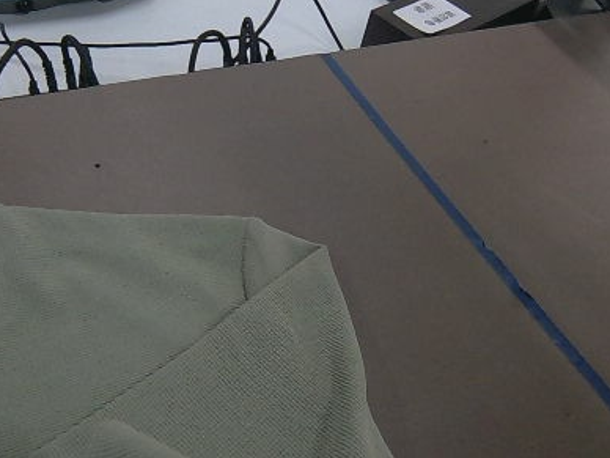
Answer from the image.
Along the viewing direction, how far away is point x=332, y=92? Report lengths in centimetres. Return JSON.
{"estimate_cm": 57.9}
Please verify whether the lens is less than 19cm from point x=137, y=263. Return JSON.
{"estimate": false}
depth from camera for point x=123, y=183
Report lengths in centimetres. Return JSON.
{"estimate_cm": 46.5}
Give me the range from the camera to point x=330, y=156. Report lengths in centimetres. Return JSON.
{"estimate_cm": 52.4}
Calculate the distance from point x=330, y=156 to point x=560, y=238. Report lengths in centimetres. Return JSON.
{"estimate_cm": 17.2}
